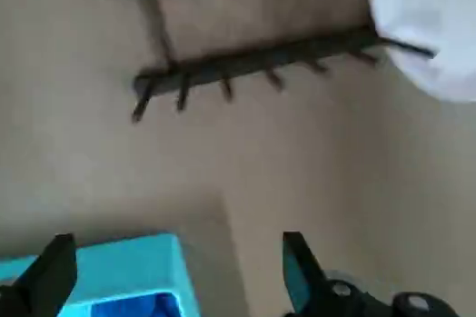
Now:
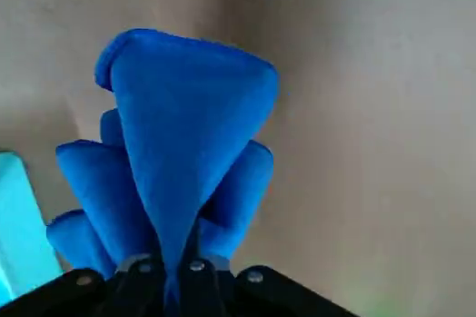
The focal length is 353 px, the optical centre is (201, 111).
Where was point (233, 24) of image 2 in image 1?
[356, 107]
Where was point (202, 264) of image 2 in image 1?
on the gripper
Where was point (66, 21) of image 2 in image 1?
[220, 121]
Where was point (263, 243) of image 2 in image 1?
[387, 285]
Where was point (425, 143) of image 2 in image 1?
out of view
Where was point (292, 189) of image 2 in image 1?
[410, 234]
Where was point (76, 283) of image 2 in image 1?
on the gripper
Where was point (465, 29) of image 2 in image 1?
out of view
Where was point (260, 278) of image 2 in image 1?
on the gripper
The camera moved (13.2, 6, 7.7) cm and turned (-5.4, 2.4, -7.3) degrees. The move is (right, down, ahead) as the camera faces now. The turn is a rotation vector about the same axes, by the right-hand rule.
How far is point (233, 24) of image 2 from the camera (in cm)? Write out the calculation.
Match in image 1: (356, 107)
Lens distortion: small
With the camera's turn undone = (356, 107) rotated by (5.4, -2.4, 7.3) degrees = (340, 93)
Disparity in x = 340 - 233 = 107 px
Pixels from centre = 340 - 201 = 139 px
Depth = (focal length * move right - pixels from centre * move ahead) / disparity = (353 * 13.2 - 139 * 7.7) / 107 = (4659.6 - 1070.3) / 107 = 3589.3 / 107 = 33.5 cm
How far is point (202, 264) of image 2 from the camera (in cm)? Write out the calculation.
Match in image 1: it moves with the camera, so can't triangulate
Depth ~ 10.9 cm
